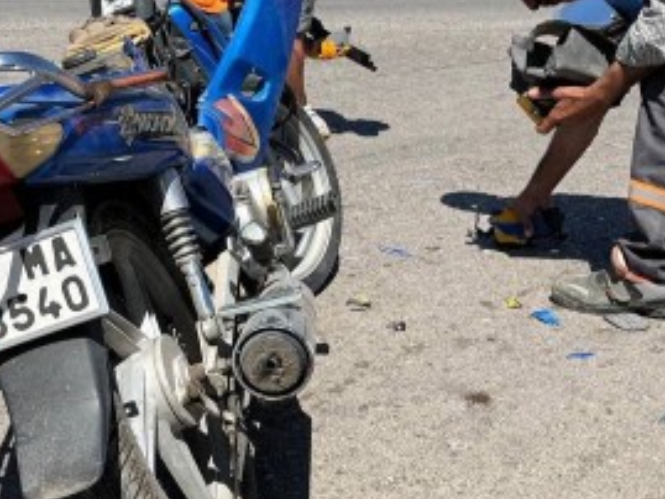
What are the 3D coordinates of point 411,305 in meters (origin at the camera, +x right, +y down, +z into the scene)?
(0.27, 0.19, 4.44)

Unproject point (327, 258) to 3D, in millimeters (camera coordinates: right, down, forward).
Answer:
(-21, 31, 4549)

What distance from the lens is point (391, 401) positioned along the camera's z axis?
3.68 meters

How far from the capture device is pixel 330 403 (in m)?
3.65

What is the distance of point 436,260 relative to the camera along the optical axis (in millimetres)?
4906

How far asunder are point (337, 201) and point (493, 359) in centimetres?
89

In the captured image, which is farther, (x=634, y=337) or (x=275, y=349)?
(x=634, y=337)

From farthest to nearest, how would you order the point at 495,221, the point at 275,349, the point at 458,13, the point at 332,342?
the point at 458,13, the point at 495,221, the point at 332,342, the point at 275,349

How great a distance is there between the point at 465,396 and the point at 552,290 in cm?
98

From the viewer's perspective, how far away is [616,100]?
4.61 metres

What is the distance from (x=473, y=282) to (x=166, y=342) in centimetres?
228

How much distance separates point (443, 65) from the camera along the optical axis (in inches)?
356

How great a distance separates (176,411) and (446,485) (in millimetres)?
948

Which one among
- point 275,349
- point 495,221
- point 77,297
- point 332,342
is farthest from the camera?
point 495,221

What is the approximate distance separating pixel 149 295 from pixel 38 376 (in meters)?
0.54

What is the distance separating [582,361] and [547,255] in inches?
42.2

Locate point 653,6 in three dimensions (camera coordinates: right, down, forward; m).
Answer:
(1.04, -0.79, 4.15)

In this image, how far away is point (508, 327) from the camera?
4290 mm

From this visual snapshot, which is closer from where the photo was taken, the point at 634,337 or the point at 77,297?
the point at 77,297

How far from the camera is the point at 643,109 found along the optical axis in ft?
14.3

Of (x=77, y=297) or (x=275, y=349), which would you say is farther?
(x=275, y=349)

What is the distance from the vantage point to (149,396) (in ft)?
8.14

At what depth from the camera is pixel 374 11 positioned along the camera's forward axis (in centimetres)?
1151
